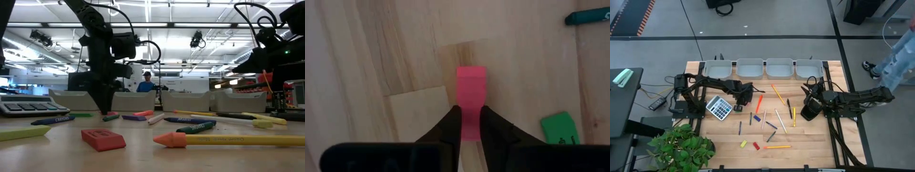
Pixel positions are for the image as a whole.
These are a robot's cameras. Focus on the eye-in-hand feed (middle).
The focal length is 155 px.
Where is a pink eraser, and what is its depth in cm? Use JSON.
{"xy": [470, 91], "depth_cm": 9.6}
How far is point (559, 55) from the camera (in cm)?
10.2
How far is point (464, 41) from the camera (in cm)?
10.2
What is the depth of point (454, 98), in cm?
10.9
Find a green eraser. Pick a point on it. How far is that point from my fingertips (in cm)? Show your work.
Where the fingertips would meet: at (472, 114), depth ≈ 11.0 cm
Green eraser: at (559, 127), depth ≈ 10.9 cm
Forward = object depth - fingertip depth = 10.9 - 11.0 = -0.1 cm
Right of the fingertips ≈ 6.2 cm
Down from the fingertips ≈ 1.0 cm
Distance = sqrt(forward^2 + right^2 + down^2) = sqrt((-0.1)^2 + 6.2^2 + 1.0^2) = 6.3 cm
